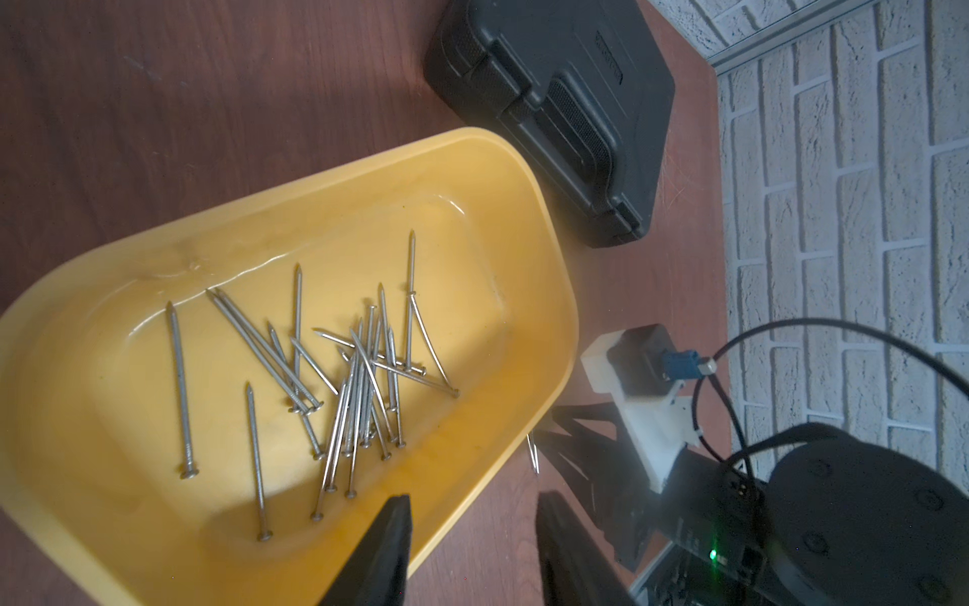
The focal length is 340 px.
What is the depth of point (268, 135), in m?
0.183
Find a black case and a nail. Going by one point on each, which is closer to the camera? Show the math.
Black case: pixel (553, 72), depth ≈ 23.1 cm
Nail: pixel (190, 470), depth ≈ 15.8 cm
Compare the depths: 15.8 < 23.1
Answer: nail
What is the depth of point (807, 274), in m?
0.584
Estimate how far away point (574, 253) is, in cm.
34.8
